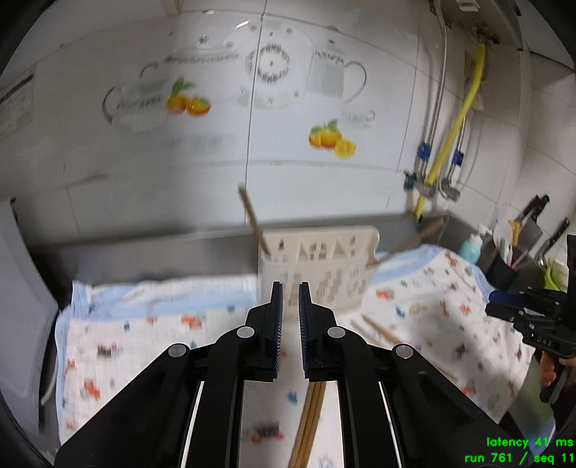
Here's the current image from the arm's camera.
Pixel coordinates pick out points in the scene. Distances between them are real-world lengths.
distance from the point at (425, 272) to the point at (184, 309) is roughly 22 inches
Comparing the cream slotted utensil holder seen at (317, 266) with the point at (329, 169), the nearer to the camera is the cream slotted utensil holder seen at (317, 266).
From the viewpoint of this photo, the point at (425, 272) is 20 inches away.
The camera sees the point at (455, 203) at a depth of 23 inches.
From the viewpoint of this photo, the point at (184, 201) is 13 inches away.
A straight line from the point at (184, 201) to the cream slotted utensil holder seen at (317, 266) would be 9 inches long.
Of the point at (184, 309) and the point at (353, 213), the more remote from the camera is the point at (353, 213).
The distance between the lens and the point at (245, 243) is 15 inches.
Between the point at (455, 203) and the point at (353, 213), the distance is 17 inches.
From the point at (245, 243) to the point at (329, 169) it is 8 inches.
